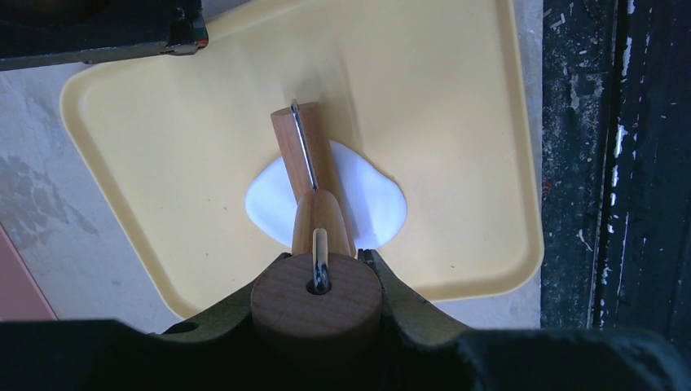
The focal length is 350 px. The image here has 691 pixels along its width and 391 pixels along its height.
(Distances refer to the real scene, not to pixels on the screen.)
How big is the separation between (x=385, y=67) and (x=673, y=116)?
0.526 feet

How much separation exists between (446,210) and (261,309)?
0.18 metres

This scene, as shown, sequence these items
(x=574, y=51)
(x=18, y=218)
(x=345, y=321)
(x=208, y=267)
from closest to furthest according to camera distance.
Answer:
(x=345, y=321) → (x=574, y=51) → (x=208, y=267) → (x=18, y=218)

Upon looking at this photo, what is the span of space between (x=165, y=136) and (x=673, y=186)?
33.1cm

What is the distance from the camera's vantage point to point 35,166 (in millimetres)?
294

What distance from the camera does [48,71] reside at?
25.5cm

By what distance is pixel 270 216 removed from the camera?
0.26 meters

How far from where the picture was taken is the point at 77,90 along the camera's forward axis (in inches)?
9.97

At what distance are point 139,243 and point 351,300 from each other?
0.910 ft

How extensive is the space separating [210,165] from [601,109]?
0.26 metres

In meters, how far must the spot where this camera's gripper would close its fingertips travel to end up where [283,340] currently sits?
0.07

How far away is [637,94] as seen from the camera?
0.616 feet

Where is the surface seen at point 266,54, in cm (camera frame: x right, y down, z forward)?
(-5.4, -9.1, 22.0)

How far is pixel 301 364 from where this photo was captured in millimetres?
85

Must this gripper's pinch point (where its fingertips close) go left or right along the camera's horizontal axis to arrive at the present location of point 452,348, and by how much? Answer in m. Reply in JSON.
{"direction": "right", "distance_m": 0.020}

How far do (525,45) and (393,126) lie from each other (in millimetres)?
86

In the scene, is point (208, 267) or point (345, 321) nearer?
point (345, 321)

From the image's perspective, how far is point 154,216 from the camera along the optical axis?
0.29 m

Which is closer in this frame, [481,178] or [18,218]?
[481,178]

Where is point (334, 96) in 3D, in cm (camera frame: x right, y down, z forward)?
(-1.1, -6.5, 22.2)

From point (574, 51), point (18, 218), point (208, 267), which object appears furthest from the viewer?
point (18, 218)

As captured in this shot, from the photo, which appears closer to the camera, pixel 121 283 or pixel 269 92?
pixel 269 92

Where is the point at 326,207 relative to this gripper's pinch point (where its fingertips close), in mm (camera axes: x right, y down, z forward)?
(-5, -20, 33)

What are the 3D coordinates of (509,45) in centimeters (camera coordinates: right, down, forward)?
(8.8, -8.5, 19.3)

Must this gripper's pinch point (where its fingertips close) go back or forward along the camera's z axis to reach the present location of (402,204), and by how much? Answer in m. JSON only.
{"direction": "forward", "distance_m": 0.092}

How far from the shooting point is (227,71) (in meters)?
0.23

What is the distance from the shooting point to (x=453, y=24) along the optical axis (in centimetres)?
19.5
